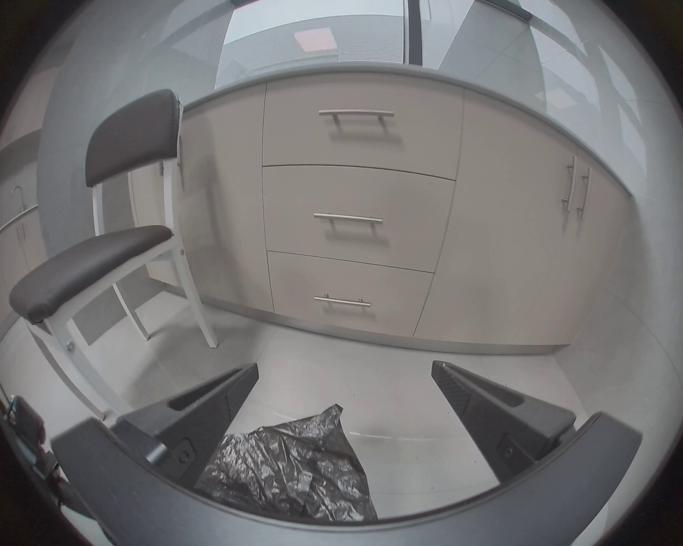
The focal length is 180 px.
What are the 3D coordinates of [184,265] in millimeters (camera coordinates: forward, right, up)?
(401, -423, 22)

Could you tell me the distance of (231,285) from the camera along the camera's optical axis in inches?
22.83

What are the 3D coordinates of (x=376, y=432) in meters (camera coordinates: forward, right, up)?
(0.366, 0.087, -0.394)

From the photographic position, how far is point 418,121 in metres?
0.29

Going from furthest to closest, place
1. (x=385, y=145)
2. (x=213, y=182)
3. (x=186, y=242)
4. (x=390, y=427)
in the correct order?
1. (x=186, y=242)
2. (x=213, y=182)
3. (x=390, y=427)
4. (x=385, y=145)

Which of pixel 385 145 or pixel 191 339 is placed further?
pixel 191 339

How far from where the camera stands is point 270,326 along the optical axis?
2.263 feet

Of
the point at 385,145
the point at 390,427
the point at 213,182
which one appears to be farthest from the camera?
the point at 213,182

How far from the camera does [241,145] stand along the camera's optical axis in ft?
1.23

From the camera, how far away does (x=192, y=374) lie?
0.44 metres

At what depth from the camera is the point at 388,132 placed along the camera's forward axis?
0.32 metres

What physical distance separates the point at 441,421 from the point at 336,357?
372mm

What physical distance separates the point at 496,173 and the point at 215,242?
2.575 feet

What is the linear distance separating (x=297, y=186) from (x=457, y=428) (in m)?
0.75

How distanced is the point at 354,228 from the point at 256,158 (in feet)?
1.00

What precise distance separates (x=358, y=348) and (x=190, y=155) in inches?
33.36

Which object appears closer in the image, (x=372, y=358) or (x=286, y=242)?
(x=286, y=242)

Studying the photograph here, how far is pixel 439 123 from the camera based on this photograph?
0.29 m

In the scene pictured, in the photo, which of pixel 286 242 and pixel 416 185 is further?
pixel 286 242

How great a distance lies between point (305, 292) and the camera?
52.8cm

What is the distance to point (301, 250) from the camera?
47.2cm

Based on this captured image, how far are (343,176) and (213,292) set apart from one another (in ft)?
2.03

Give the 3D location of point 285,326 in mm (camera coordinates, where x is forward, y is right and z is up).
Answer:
(697, -220, -209)
